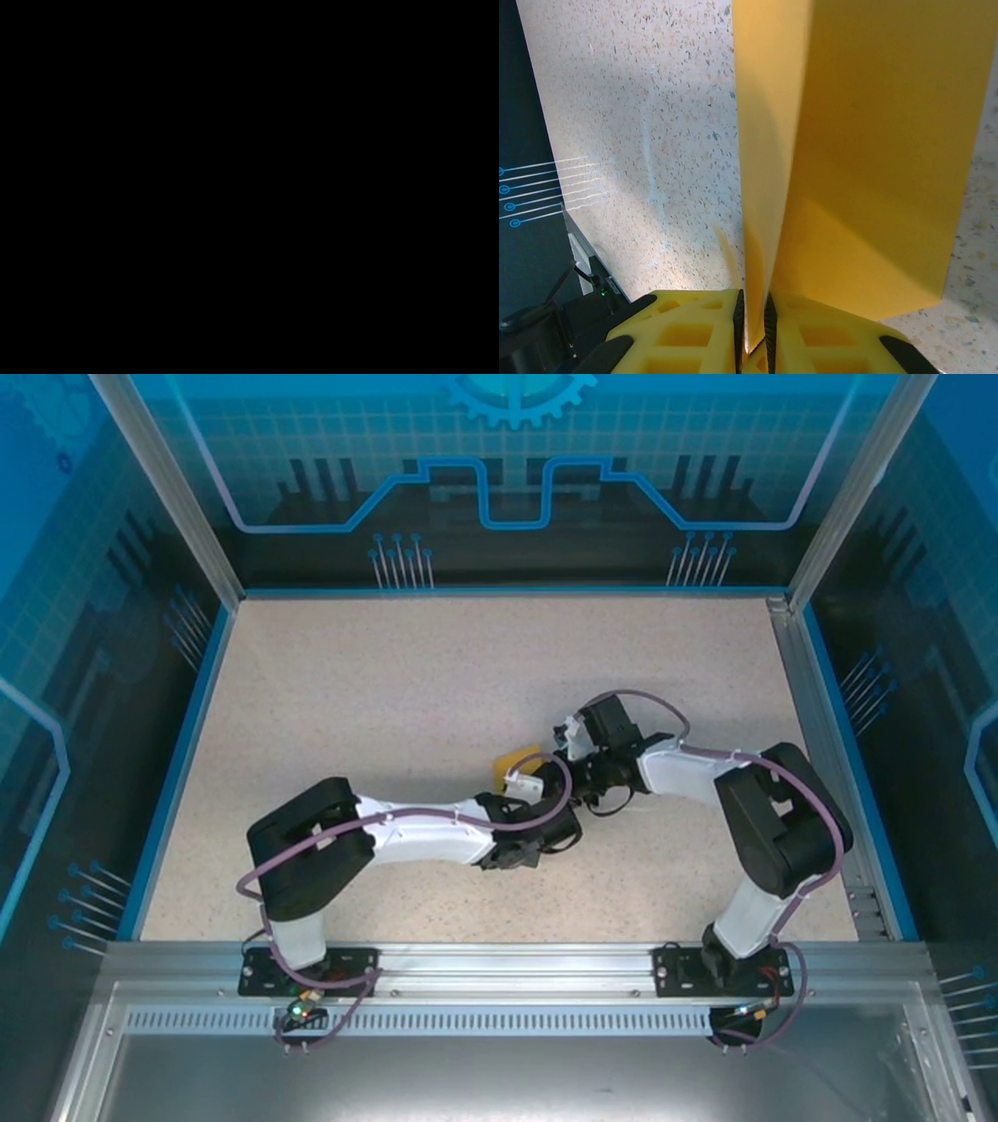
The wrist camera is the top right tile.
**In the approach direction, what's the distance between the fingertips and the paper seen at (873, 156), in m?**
0.022 m

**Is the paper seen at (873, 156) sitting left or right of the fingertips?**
right

